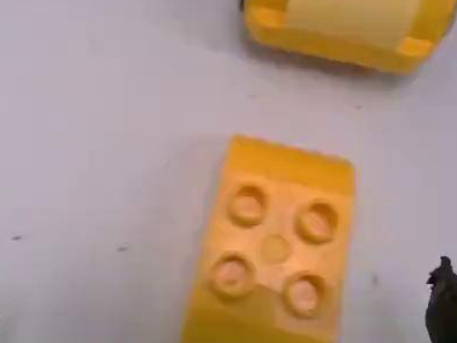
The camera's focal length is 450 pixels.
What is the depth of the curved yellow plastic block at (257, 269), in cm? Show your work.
True size ~ 3.1 cm
Opposite edges: (201, 256), (342, 290)
Apparent size = sqrt((342 - 201)**2 + (290 - 256)**2) = 145 px
Depth = focal length * true size / apparent size = 450 * 3.1 / 145 = 9.6 cm
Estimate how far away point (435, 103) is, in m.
0.139
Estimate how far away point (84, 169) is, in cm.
12.9
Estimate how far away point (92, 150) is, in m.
0.131
